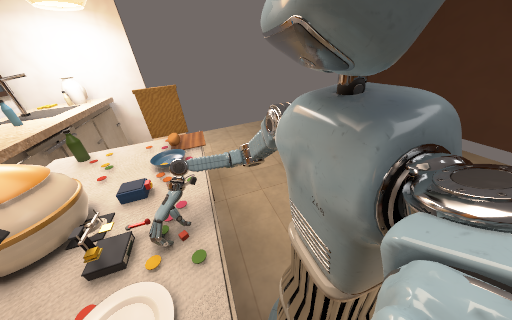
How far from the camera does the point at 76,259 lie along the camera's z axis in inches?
25.83

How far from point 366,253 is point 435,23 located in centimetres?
407.0

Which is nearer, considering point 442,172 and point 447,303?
point 447,303

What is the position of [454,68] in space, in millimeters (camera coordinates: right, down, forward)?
(2837, -1308, 2597)

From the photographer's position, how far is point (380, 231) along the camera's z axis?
20.4cm

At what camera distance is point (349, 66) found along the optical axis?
0.18 metres

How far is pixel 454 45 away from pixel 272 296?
12.779ft

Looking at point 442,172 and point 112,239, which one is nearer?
point 442,172

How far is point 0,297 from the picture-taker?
564 mm

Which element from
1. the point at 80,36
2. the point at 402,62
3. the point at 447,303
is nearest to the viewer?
the point at 447,303

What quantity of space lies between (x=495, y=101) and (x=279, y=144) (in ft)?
11.94

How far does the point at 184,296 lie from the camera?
52.3 centimetres

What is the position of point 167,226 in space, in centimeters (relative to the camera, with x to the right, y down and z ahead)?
(-35.8, 26.9, 73.6)

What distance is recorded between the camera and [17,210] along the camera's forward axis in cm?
58.6

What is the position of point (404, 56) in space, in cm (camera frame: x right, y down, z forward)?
(257.6, -179.6, 315.3)

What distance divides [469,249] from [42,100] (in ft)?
15.00

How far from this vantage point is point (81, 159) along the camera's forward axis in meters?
1.34

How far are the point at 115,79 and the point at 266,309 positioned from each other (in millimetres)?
3840

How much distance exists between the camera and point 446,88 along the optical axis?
2.73 meters

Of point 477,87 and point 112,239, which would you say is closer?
point 112,239

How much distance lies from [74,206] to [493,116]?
4203mm

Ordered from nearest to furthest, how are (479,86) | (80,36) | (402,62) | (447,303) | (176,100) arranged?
(447,303) < (176,100) < (479,86) < (80,36) < (402,62)

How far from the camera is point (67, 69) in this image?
280.9 centimetres
